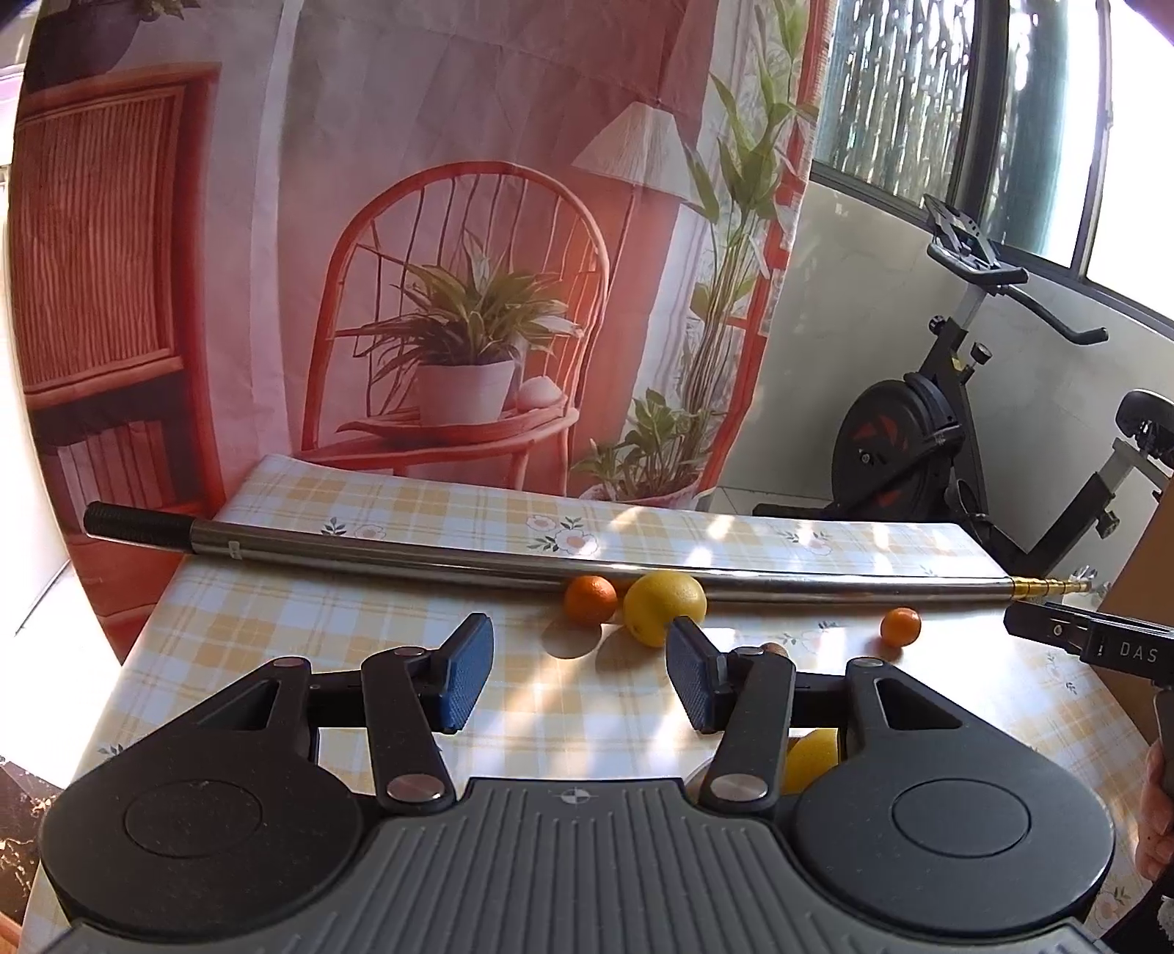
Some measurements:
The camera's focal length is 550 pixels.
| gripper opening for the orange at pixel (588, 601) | 1.5 inches. |
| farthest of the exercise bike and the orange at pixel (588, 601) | The exercise bike. |
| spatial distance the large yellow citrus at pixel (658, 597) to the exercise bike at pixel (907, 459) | 44.8 inches. |
